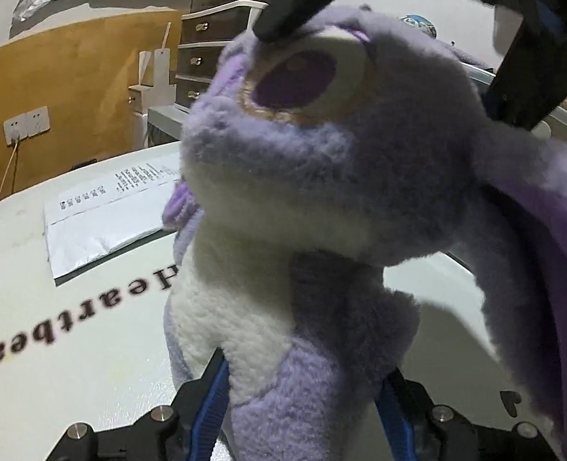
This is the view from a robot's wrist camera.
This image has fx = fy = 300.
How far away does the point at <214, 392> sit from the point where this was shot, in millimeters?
83 millimeters.
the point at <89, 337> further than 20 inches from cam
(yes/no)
No.
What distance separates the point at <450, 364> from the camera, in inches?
7 inches.
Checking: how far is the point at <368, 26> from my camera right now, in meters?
0.07 meters.
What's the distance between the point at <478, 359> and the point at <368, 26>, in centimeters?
24 centimeters.
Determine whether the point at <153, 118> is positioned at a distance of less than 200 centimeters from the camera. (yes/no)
Yes.
